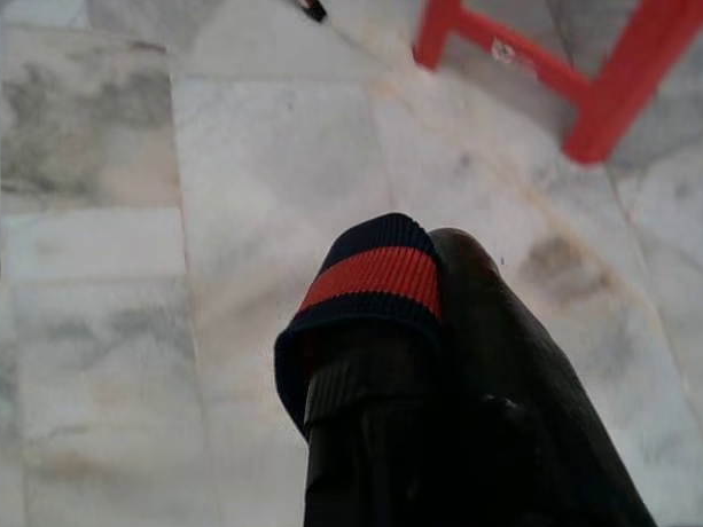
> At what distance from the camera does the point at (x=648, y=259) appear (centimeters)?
approx. 65.1cm
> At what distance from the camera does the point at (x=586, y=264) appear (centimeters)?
approx. 65.2cm
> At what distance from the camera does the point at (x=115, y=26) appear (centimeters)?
approx. 83.0cm
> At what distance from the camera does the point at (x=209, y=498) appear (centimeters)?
approx. 63.4cm
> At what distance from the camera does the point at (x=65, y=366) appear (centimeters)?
approx. 69.9cm
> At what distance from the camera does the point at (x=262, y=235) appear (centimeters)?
approx. 70.5cm
